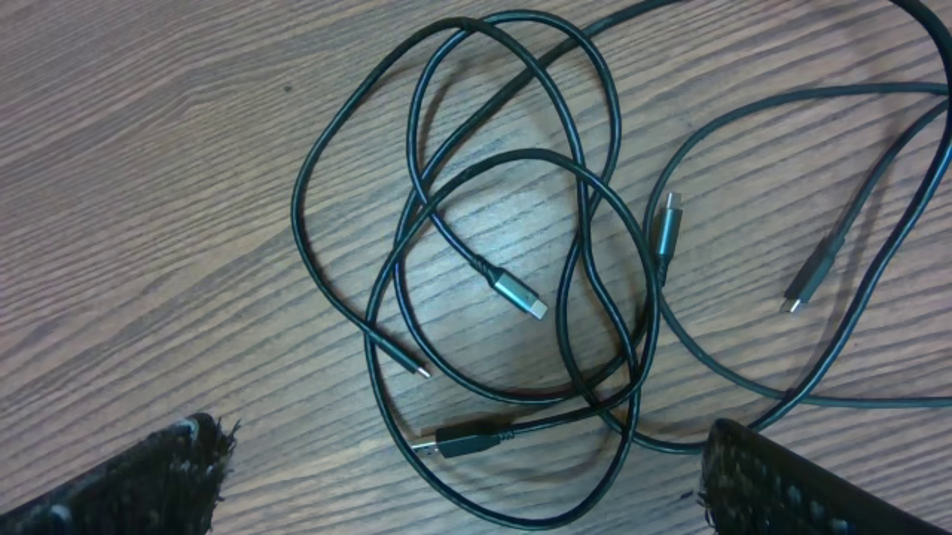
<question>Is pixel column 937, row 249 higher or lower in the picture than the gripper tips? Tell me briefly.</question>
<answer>In the picture, pixel column 937, row 249 appears higher than the gripper tips.</answer>
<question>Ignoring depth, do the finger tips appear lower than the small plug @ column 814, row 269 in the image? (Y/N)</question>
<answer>Y.</answer>
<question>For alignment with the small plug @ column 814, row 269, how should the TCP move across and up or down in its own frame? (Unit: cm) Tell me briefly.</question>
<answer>Move the gripper 15.4cm right and 2.1cm down.</answer>
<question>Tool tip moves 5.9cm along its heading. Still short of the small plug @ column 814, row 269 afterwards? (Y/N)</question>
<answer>Y</answer>
